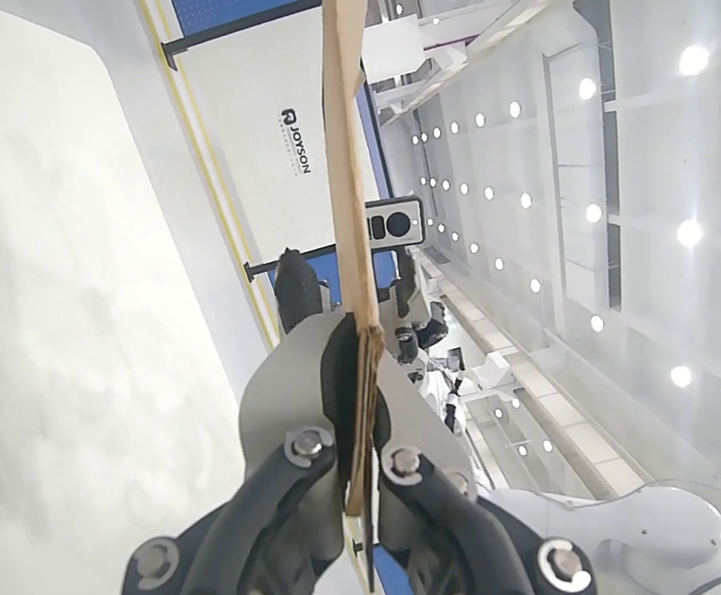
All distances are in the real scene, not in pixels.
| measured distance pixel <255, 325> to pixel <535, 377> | 4.93m |
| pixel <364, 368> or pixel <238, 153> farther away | pixel <238, 153> |
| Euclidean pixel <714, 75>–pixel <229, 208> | 4.13m |
